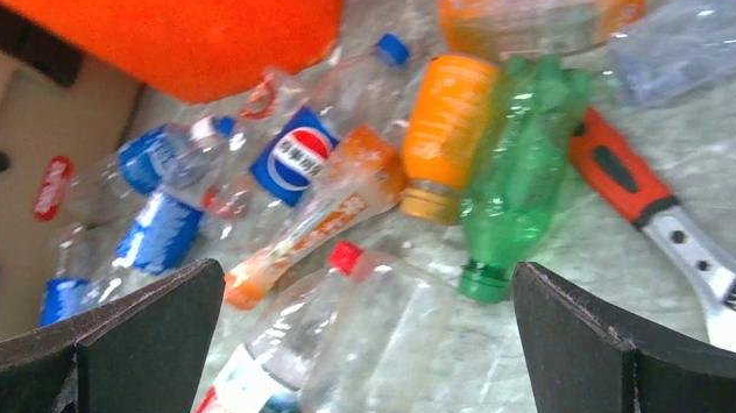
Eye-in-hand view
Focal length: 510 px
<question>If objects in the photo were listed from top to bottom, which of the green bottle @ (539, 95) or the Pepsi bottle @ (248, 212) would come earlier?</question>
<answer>the green bottle</answer>
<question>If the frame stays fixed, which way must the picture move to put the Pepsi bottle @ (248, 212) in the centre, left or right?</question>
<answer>right</answer>
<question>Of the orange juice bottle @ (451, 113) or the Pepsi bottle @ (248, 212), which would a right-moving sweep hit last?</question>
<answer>the orange juice bottle</answer>
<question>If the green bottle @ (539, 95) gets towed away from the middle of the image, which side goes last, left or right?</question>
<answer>left</answer>
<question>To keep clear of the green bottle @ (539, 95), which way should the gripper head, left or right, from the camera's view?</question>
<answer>left</answer>
